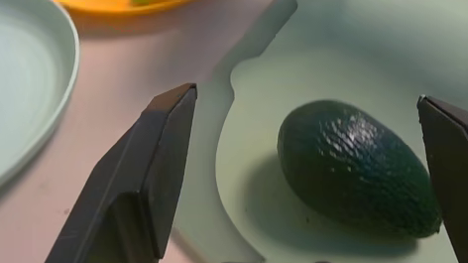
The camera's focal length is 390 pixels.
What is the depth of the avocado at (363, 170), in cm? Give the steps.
Physical span: about 5.2 cm
Endpoints: (338, 221), (385, 127)
Span in the image = sqrt((385 - 338)^2 + (221 - 127)^2) = 105 px
Depth = focal length * physical span / span in the image = 390 * 5.2 / 105 = 19.3 cm
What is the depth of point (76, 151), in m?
0.240
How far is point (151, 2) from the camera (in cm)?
31.1
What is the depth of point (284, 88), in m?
0.271
